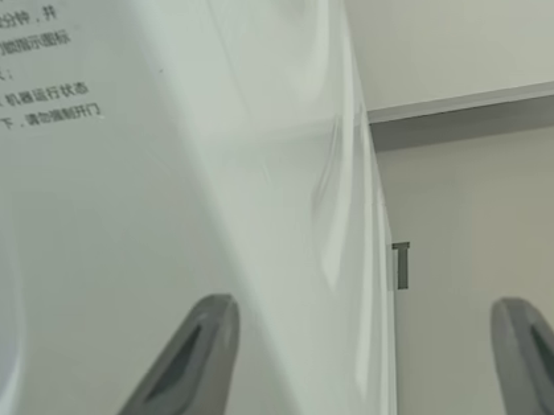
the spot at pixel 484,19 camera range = 72 cm
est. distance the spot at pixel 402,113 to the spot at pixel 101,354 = 62 cm
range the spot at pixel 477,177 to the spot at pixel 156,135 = 67 cm
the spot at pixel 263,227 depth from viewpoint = 23 cm
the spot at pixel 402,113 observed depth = 79 cm
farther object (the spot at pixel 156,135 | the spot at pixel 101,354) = the spot at pixel 101,354
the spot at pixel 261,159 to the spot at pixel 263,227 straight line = 3 cm
